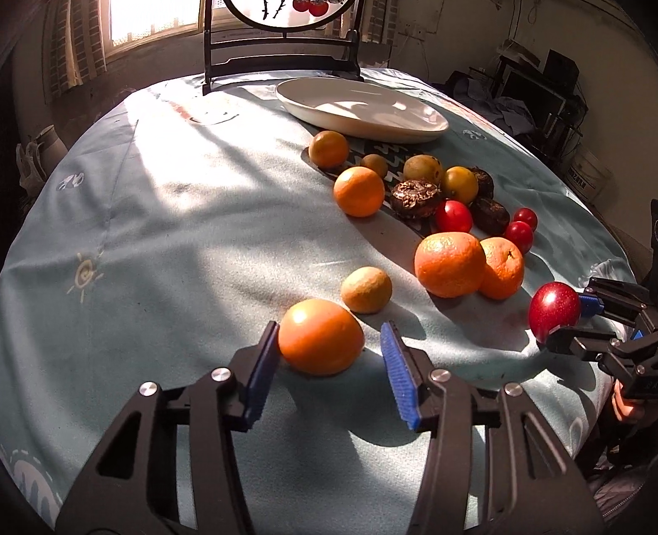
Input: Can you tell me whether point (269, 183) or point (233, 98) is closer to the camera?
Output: point (269, 183)
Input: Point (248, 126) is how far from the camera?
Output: 27.4 cm
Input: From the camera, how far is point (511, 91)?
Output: 99.3 cm
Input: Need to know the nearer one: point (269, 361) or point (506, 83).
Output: point (269, 361)
